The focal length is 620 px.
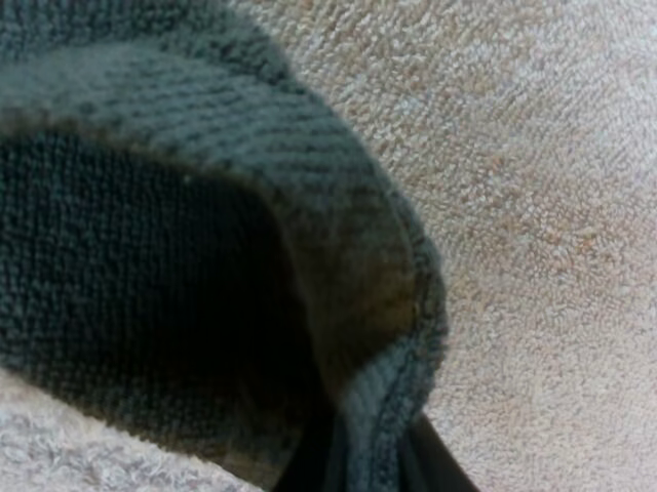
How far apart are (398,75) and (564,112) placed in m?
0.05

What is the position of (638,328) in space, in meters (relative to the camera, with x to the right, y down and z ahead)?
(0.104, 0.025, 0.217)

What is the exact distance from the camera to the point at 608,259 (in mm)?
204

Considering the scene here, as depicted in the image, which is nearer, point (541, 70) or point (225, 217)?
point (225, 217)

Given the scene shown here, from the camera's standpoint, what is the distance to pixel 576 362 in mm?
214

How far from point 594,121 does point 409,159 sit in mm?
60

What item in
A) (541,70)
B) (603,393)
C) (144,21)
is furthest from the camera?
(603,393)

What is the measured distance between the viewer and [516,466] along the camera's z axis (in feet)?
0.72

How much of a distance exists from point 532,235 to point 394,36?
75 millimetres

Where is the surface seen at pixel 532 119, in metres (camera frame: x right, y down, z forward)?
(0.057, -0.040, 0.182)

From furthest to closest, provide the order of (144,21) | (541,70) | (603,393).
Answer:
(603,393), (541,70), (144,21)

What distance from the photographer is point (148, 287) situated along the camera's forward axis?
0.455 feet

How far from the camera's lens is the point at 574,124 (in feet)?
0.61

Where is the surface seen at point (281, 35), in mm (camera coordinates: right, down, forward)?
(-13, -54, 154)

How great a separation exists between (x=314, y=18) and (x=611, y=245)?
0.390ft

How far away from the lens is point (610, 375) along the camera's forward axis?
0.22 m

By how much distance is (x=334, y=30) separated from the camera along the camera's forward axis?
158 millimetres

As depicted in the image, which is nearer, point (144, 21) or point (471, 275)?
point (144, 21)

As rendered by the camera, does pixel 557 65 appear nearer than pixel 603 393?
Yes

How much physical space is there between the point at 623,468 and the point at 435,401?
0.09 m

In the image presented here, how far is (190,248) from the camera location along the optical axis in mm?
138

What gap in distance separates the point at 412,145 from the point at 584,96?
5.5 cm

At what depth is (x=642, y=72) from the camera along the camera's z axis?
18.7cm
